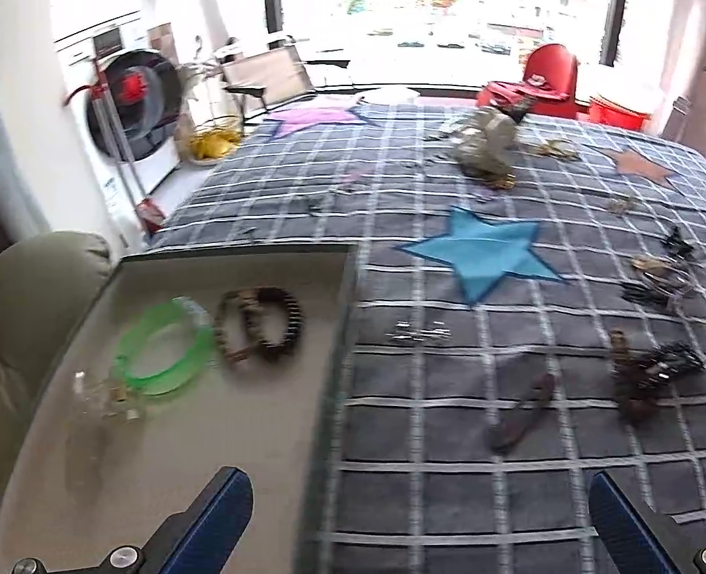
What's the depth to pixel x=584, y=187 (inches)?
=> Approximately 15.6 in
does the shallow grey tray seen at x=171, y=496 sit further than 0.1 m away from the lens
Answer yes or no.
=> Yes
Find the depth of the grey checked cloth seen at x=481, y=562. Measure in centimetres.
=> Approximately 15.1 cm
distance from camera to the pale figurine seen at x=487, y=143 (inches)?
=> Approximately 15.8 in
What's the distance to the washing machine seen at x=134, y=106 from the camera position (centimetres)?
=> Approximately 147.8 cm
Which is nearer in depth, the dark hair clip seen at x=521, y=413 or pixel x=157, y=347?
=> The dark hair clip seen at x=521, y=413
